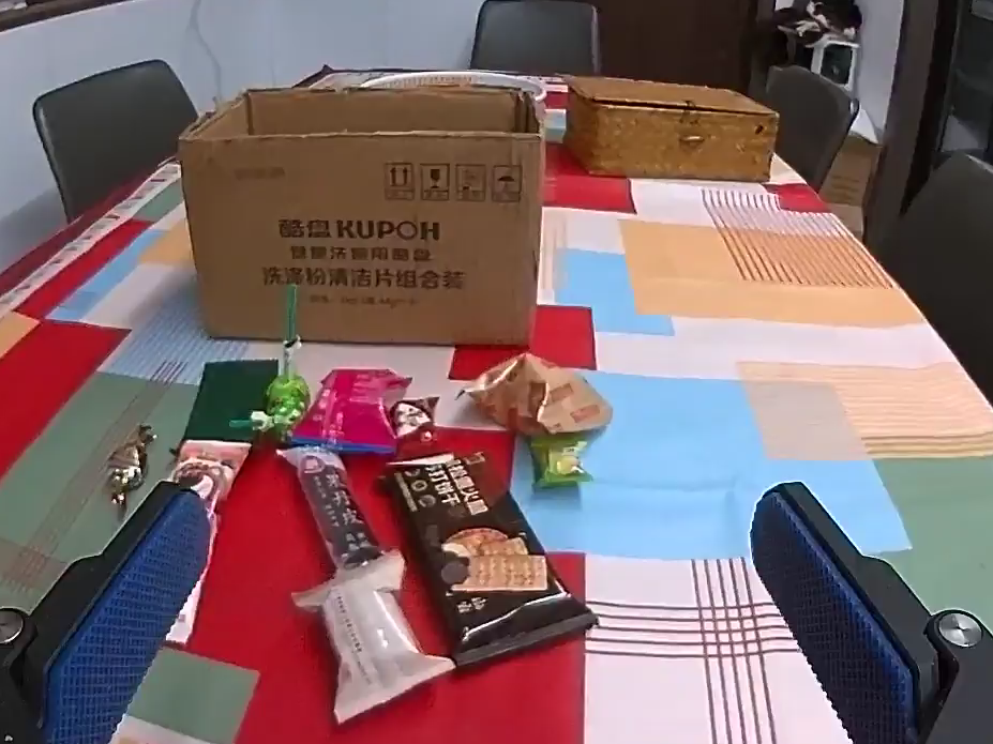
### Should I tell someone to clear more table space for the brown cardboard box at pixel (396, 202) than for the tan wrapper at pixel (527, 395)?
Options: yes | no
yes

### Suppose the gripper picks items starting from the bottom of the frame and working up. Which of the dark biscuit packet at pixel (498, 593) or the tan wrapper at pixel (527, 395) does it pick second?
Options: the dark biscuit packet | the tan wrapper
the tan wrapper

